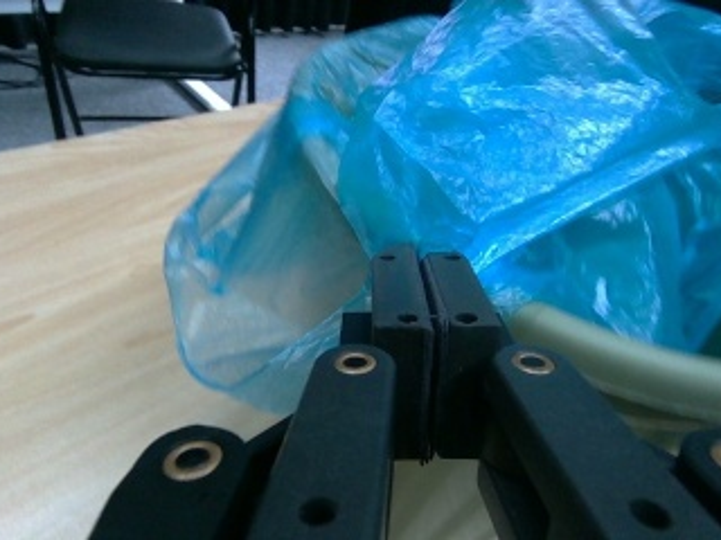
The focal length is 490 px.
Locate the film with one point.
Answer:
(465, 201)

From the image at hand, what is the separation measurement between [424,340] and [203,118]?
0.523 meters

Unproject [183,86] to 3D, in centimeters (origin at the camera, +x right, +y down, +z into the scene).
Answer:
(-65.7, -68.2, 182.3)

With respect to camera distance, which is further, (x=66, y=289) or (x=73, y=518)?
(x=66, y=289)

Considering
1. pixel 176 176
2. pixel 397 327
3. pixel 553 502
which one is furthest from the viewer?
pixel 176 176

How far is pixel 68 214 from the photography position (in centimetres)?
38.5

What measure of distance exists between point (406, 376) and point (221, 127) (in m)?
0.503

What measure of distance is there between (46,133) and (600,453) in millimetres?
1800

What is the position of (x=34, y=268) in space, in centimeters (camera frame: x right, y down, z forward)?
(-22.6, -0.1, 34.1)

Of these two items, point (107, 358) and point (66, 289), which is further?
point (66, 289)

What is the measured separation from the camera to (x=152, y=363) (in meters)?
0.304

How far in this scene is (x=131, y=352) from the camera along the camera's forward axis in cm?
30.7

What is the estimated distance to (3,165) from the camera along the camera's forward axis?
41.5 cm

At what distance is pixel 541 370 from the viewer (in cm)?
7.2

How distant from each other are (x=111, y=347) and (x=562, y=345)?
0.896ft

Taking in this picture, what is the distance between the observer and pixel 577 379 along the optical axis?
0.225 feet

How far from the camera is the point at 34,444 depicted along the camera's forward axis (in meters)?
0.256

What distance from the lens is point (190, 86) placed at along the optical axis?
1.772 metres
